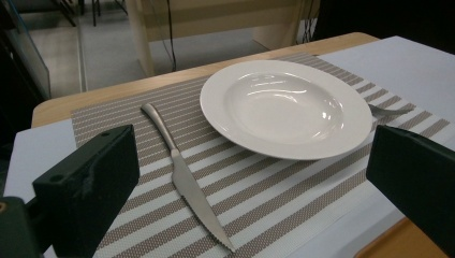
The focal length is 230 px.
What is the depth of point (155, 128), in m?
0.30
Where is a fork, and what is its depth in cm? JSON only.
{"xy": [389, 112], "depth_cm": 33.6}
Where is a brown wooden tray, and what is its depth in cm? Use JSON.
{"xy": [407, 244], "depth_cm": 19.5}
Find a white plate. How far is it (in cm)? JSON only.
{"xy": [284, 108], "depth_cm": 33.4}
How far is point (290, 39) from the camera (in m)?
2.01
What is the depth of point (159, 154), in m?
0.27
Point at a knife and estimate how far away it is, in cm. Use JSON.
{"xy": [185, 177], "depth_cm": 24.1}
